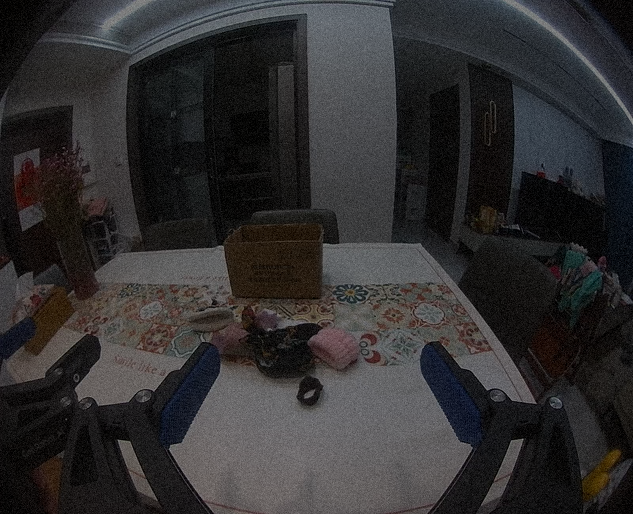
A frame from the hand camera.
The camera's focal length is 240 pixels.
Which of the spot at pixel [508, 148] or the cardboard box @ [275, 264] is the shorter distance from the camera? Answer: the cardboard box @ [275, 264]
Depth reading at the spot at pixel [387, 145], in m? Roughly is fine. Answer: roughly 1.5 m
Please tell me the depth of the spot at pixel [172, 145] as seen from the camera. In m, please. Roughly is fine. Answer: roughly 1.5 m
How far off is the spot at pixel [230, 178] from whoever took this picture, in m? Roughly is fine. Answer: roughly 3.4 m
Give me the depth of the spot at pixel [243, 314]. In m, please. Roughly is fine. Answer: roughly 0.5 m
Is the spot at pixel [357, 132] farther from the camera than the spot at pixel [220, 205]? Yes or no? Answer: no
